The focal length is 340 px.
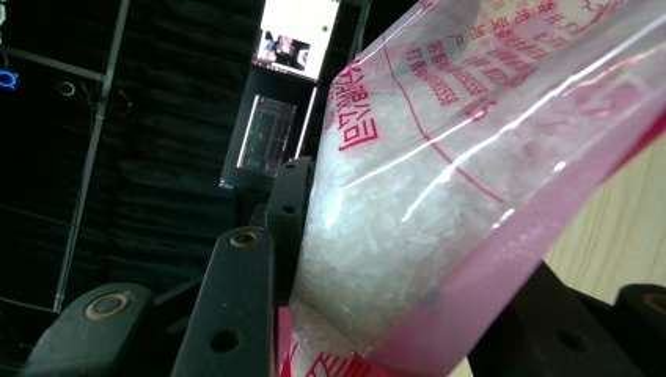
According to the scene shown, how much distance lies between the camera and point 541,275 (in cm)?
6.9

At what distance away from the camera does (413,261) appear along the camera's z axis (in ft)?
0.216

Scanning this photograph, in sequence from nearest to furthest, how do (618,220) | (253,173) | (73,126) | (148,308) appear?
(148,308)
(618,220)
(253,173)
(73,126)

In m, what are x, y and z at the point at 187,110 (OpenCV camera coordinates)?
(-0.825, -0.444, 1.932)

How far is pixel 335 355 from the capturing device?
0.247 ft

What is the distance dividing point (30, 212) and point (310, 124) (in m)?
1.777

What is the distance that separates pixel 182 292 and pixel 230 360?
0.032 m

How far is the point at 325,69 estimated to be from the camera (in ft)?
5.482

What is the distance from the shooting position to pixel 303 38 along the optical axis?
5.310ft

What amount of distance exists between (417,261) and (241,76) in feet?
6.603

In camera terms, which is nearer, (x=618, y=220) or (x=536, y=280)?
(x=536, y=280)

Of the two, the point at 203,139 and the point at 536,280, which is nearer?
the point at 536,280

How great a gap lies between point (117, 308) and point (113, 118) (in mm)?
2277

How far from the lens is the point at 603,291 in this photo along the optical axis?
0.668 feet

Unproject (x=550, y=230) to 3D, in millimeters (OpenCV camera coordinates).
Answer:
(37, 7, 57)

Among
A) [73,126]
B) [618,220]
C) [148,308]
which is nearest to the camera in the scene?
[148,308]

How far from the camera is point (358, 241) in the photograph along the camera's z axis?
0.240 feet

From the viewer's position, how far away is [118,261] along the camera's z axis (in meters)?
2.057

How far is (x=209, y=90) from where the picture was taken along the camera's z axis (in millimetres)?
1907

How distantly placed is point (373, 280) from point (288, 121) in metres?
1.635

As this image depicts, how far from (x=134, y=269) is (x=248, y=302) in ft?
7.786

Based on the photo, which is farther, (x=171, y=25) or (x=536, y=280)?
(x=171, y=25)

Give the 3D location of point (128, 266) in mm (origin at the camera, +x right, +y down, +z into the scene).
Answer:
(-1245, 470, 2059)
